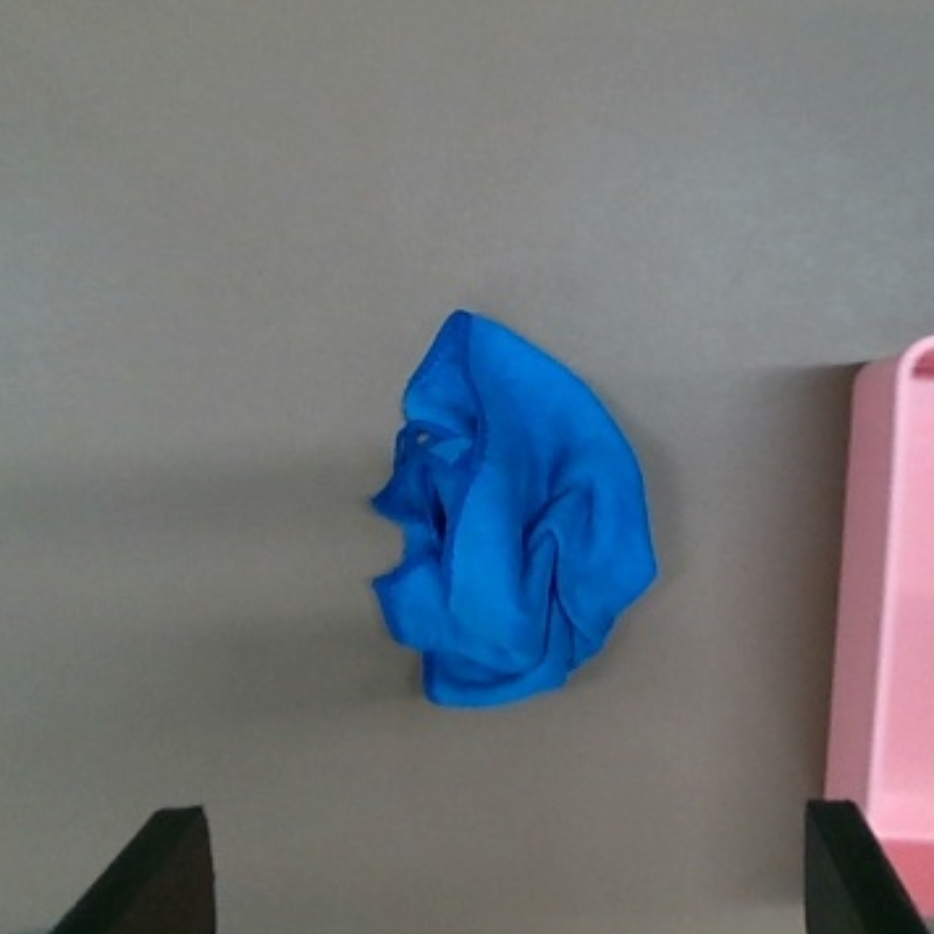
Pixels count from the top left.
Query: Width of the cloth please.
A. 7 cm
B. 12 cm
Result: B
